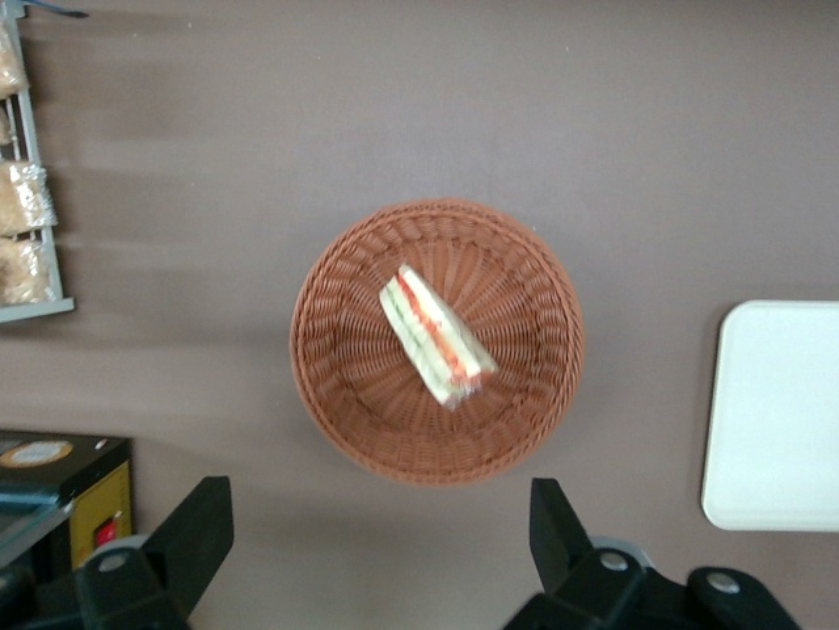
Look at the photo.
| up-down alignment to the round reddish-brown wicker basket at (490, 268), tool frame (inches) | up: 2 |
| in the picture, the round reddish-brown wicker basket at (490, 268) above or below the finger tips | above |
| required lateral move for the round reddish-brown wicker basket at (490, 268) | right |
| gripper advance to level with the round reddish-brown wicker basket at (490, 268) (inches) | 15 |
